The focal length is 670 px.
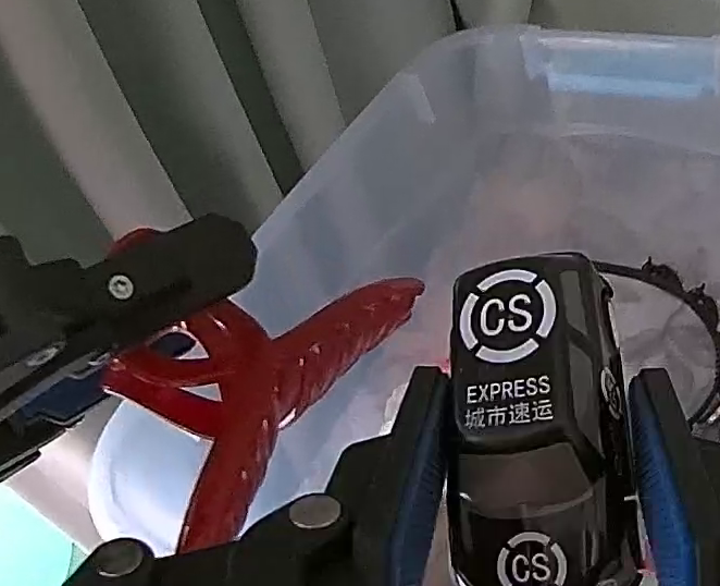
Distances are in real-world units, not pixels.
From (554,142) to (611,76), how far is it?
59 mm

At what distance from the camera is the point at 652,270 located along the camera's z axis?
0.385 metres

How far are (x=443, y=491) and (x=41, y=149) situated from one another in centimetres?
25.0

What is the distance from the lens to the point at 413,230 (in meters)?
0.360

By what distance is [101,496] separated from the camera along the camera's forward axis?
219mm

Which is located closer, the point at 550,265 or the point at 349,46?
the point at 550,265

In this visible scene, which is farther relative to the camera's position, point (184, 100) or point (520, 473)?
point (184, 100)

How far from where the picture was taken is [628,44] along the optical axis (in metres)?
0.288

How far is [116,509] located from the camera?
21.6 cm

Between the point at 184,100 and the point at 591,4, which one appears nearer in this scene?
the point at 184,100

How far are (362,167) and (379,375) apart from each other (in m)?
0.150

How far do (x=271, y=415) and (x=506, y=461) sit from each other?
2.67 inches

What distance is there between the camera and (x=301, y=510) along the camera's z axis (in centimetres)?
8.5

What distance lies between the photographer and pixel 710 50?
26.2cm

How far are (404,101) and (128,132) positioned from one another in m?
0.136

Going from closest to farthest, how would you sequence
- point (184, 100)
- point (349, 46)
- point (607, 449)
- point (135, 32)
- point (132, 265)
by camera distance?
point (607, 449)
point (132, 265)
point (135, 32)
point (184, 100)
point (349, 46)

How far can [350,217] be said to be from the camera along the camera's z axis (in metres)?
0.314

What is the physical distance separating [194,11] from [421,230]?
16.8 centimetres

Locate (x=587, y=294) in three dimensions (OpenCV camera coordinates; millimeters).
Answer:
(39, 1, 112)

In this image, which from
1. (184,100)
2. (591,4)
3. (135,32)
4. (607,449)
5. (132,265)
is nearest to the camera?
(607,449)

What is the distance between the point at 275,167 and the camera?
0.407 meters

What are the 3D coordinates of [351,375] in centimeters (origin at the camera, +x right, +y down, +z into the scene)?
(-0.6, 5.0, 41.1)

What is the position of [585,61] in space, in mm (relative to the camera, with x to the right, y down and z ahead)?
(111, -116, 308)
